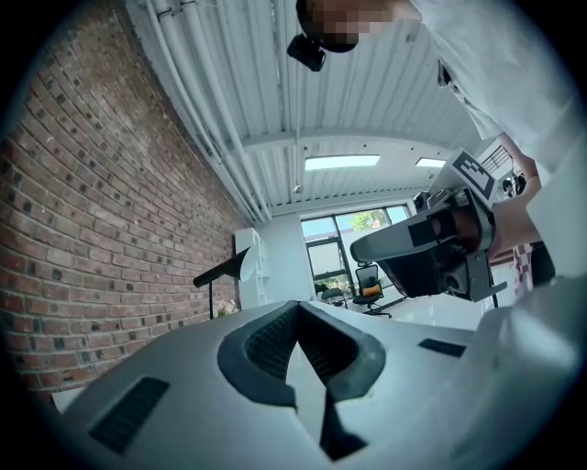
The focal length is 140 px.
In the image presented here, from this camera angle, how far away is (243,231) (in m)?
1.88

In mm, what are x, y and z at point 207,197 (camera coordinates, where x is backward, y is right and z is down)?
(-1369, -970, -368)

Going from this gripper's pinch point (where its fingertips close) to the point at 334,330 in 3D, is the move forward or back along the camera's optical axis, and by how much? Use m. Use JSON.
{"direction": "back", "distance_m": 0.042}

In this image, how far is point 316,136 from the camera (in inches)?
62.72

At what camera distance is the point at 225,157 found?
55.42 inches

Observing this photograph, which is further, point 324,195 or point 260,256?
point 324,195

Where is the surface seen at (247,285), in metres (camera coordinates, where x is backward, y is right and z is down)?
(-1.618, -0.601, 0.693)

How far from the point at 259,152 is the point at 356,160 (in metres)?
1.45

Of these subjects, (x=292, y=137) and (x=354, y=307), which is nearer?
(x=292, y=137)

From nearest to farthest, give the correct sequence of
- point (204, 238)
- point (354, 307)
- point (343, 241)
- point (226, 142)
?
point (204, 238) → point (226, 142) → point (354, 307) → point (343, 241)

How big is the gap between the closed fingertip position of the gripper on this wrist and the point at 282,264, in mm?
2937

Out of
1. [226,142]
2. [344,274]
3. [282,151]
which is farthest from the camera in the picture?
[344,274]

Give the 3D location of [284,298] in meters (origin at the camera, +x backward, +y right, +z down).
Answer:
(-2.667, -0.211, 1.399)

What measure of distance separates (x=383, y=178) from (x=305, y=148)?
7.532ft

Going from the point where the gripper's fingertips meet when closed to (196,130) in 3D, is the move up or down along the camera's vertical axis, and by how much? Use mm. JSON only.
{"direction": "up", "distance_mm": 1144}

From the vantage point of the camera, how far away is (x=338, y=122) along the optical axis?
1589 millimetres

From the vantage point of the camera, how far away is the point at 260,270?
189.3 centimetres

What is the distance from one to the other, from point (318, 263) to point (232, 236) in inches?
85.38

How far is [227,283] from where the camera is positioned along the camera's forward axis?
1482 mm

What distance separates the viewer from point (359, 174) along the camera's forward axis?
110.25 inches

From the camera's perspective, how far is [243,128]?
58.62 inches

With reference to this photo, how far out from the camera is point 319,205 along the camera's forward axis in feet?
11.17

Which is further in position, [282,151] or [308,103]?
[282,151]

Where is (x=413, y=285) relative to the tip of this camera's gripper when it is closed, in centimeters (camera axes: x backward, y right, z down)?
(-1.5, 12.8, 0.9)

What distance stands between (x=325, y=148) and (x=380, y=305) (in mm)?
3422

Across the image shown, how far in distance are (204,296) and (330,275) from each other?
2.78 metres

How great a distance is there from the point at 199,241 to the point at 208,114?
1.18 metres
